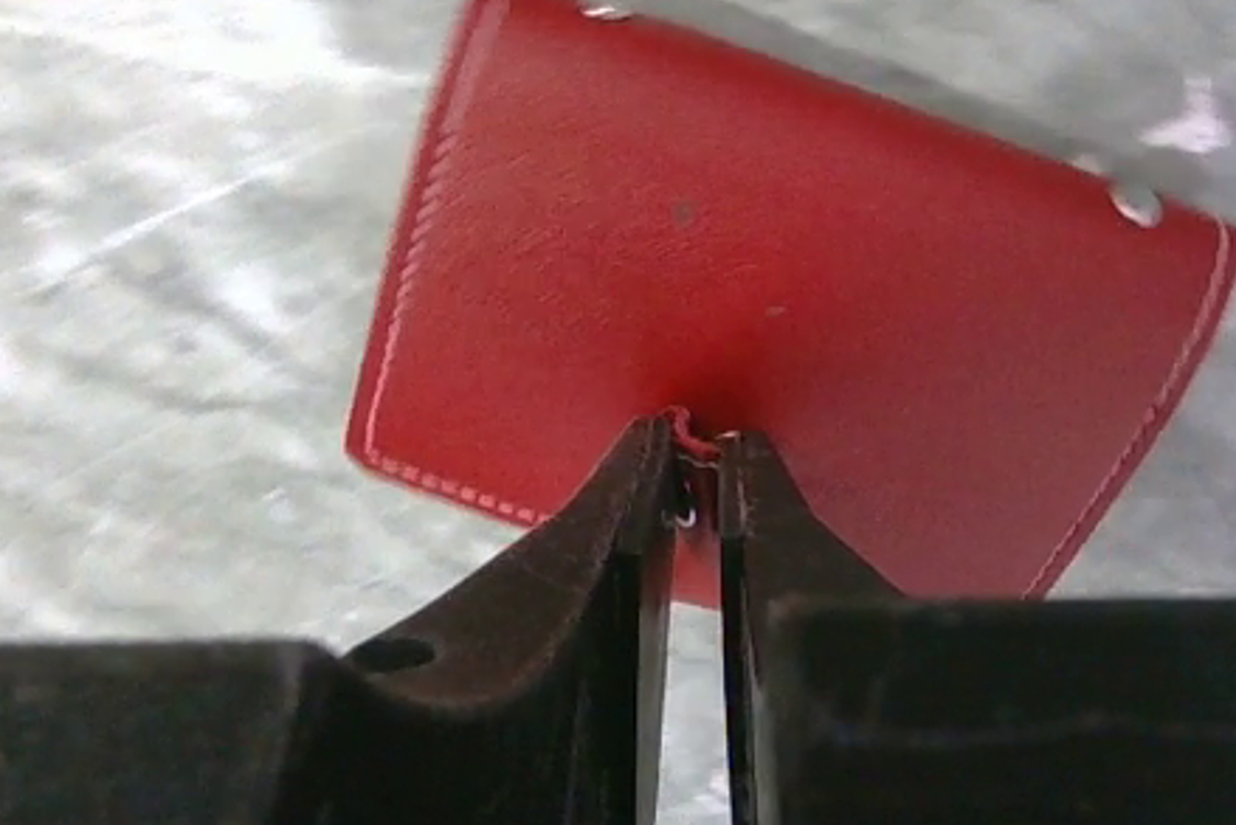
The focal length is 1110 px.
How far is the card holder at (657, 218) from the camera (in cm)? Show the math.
True size ≈ 11.4 cm
Edges: (403, 203), (1134, 466)
Size in pixels = sqrt((1134 - 403)^2 + (466 - 203)^2) = 777 px
Distance from the camera = focal length * true size / size in pixels = 1110 * 11.4 / 777 = 16.3 cm
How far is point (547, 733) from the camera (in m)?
0.06
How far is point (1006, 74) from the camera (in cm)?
15.0
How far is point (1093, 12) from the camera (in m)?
0.15
